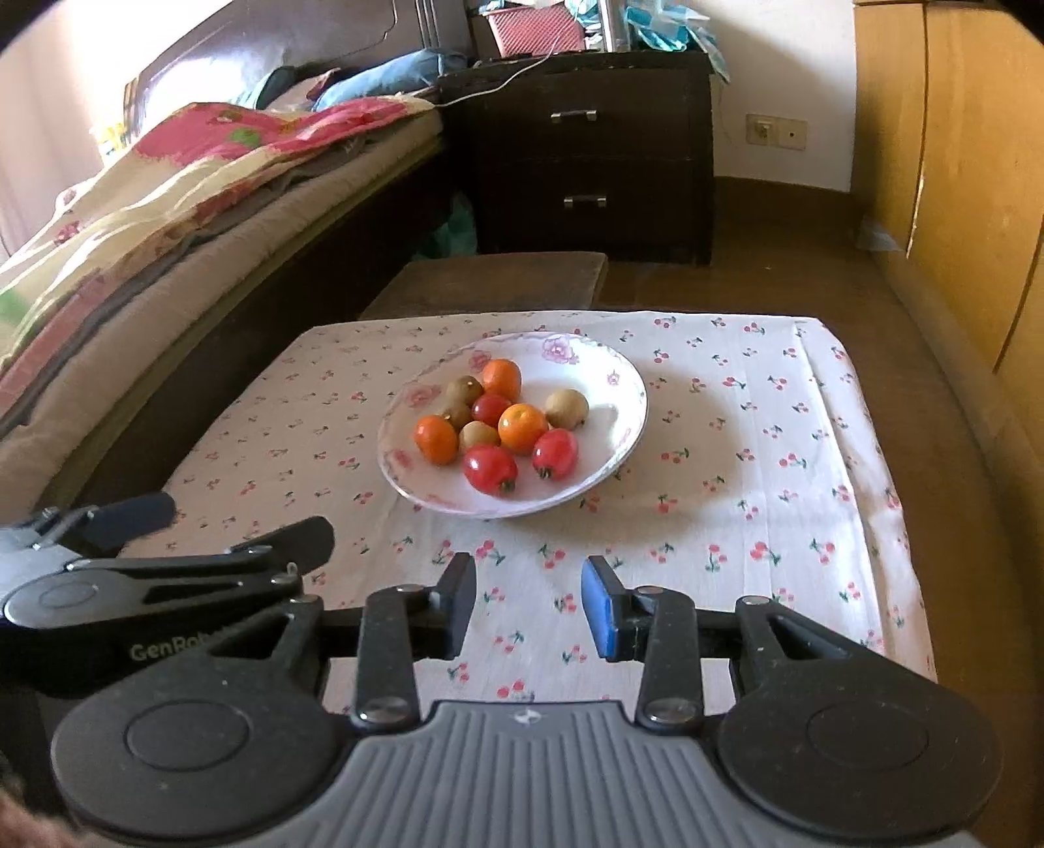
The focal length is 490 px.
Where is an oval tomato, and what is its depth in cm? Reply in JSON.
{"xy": [487, 410], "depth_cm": 33.6}
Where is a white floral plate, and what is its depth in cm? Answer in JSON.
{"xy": [552, 360], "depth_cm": 38.1}
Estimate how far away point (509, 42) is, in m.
0.87
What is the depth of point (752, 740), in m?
0.05
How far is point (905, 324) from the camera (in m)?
0.79
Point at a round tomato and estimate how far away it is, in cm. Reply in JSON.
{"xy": [523, 422], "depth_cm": 30.7}
